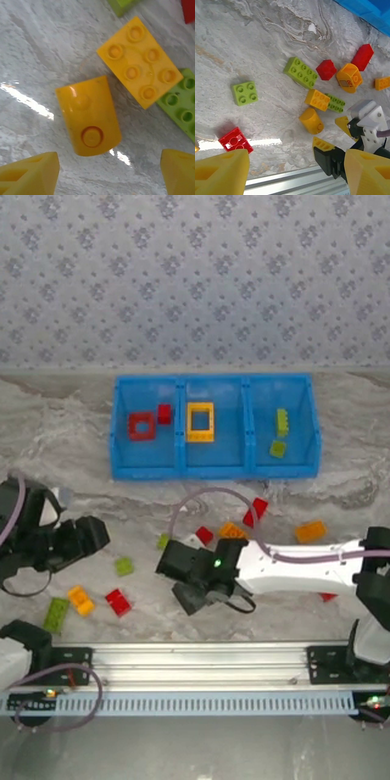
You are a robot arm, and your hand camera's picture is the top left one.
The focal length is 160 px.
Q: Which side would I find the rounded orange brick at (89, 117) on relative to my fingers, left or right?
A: That's left.
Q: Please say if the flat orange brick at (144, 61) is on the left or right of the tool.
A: Right for the flat orange brick at (144, 61).
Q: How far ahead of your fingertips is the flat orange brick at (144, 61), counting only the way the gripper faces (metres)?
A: Roughly 0.026 m.
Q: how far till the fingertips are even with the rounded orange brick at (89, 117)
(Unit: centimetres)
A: Roughly 0.6 cm ahead of the tips.
